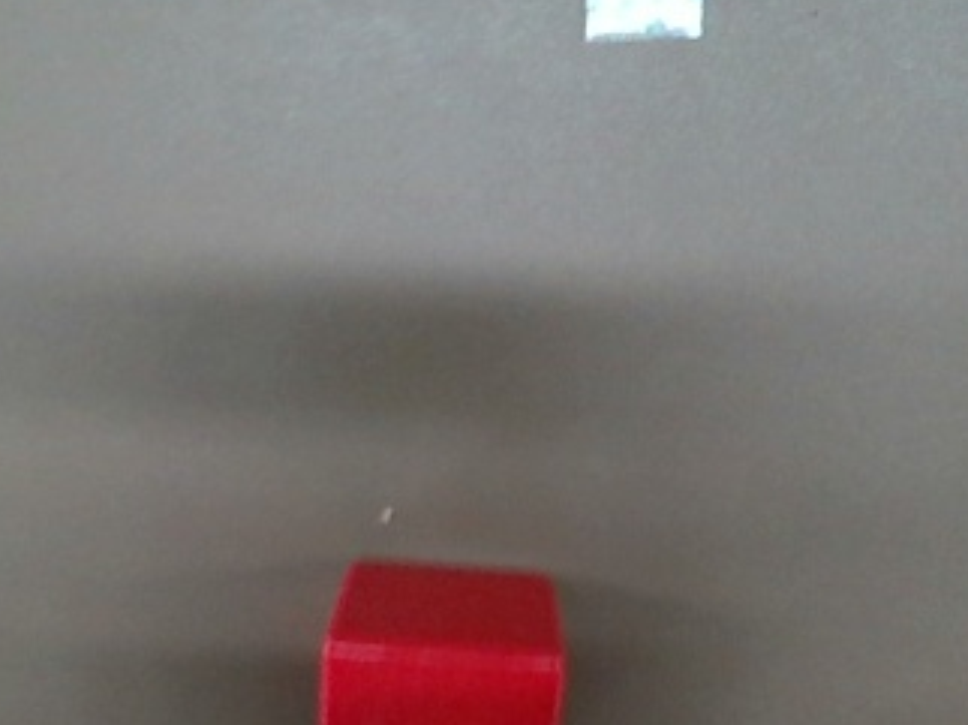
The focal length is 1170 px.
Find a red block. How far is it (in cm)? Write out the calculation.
Pixel: (440, 687)
Edges: (318, 700), (558, 720)
Span in pixels = √((558 − 318)² + (720 − 700)²) = 241 px
Actual span ≈ 4.9 cm
Distance = focal length × actual span / span in pixels = 1170 × 4.9 / 241 = 23.8 cm
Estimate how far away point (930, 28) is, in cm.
23.2
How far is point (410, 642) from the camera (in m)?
0.240
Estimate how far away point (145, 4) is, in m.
0.240
